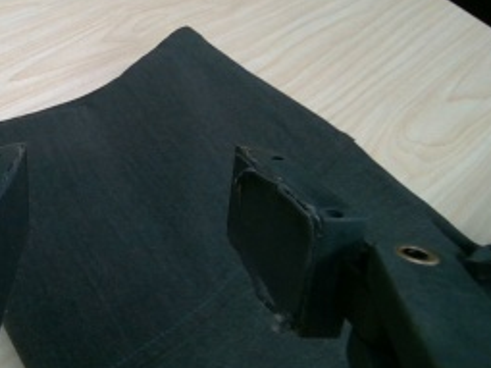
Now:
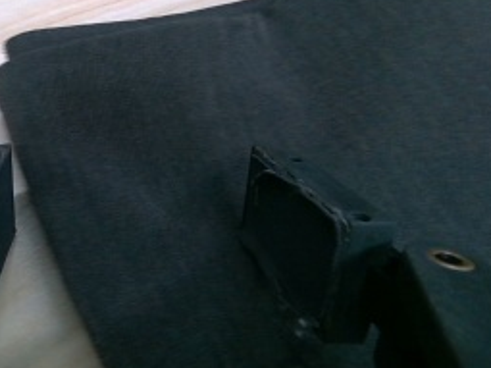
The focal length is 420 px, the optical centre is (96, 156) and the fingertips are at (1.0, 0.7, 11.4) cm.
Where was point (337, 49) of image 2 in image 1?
[126, 126]
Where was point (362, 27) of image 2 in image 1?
[138, 112]
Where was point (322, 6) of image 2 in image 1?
[118, 99]
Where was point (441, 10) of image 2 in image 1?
[177, 100]
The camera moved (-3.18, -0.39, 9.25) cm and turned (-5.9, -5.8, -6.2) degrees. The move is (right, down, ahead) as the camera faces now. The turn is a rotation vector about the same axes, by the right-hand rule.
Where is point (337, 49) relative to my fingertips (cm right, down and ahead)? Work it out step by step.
Same point in image 1: (126, 126)
Lens distortion: small
Corrected for the turn = (126, 126) rotated by (5.9, 5.8, 6.2) degrees = (175, 87)
Disparity in x = 175 - 337 = -162 px
Pixels from centre = 175 - 96 = 79 px
Depth = (focal length · move right - pixels from centre · move ahead) / disparity = (420 · (-3.18) - 79 · 9.25) / (-162) = (-1335.6 - 730.75) / (-162) = -2066.35 / (-162) = 12.8 cm
Right of the camera = (x - centre x) · depth / focal length = (337 - 96) · 12.8 / 420 = 7.3 cm
Down from the camera = (y - centre y) · depth / focal length = (49 - 156) · 12.8 / 420 = -3.3 cm
Offset = (right, down, depth) - fingertips = (7.3, -3.3, 12.8) - (1.0, 0.7, 11.4) = (6.3, -4.0, 1.4) cm
Between the fingers? no
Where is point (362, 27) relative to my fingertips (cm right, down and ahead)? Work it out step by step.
Same point in image 1: (138, 112)
Lens distortion: small
Corrected for the turn = (138, 112) rotated by (5.9, 5.8, 6.2) degrees = (190, 74)
Disparity in x = 190 - 362 = -172 px
Pixels from centre = 190 - 96 = 94 px
Depth = (focal length · move right - pixels from centre · move ahead) / disparity = (420 · (-3.18) - 94 · 9.25) / (-172) = (-1335.6 - 869.5) / (-172) = -2205.1 / (-172) = 12.8 cm
Right of the camera = (x - centre x) · depth / focal length = (362 - 96) · 12.8 / 420 = 8.1 cm
Down from the camera = (y - centre y) · depth / focal length = (27 - 156) · 12.8 / 420 = -3.9 cm
Offset = (right, down, depth) - fingertips = (8.1, -3.9, 12.8) - (1.0, 0.7, 11.4) = (7.1, -4.6, 1.4) cm
Between the fingers? no
